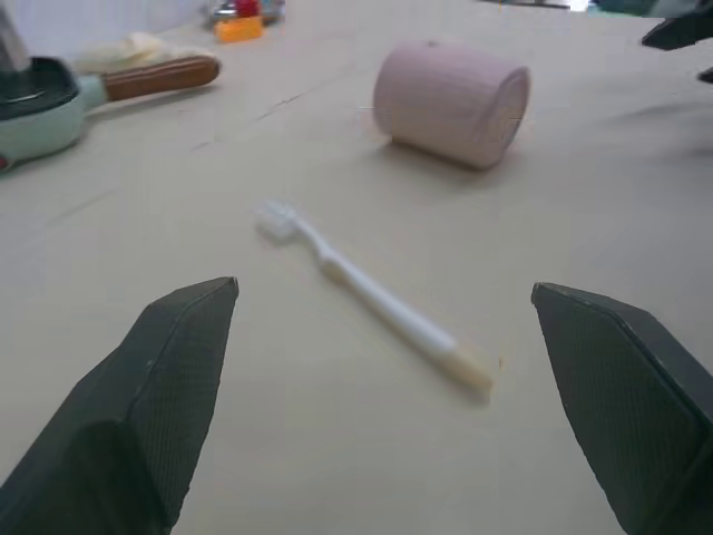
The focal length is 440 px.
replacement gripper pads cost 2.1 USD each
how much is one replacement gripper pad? One replacement gripper pad costs 2.1 USD.
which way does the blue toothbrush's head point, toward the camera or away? The toothbrush is white and tan rather than blue, and its head points away from the camera.
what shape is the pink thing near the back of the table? It's a cylinder lying on its side.
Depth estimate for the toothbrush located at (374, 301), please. 22.6cm
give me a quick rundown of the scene A toothbrush lies on a pale surface between two dark gripper fingers, with a pink roll-like object behind it. At the upper left there's a pale green item with a brown handle, and some small colorful things sit near the top edge.
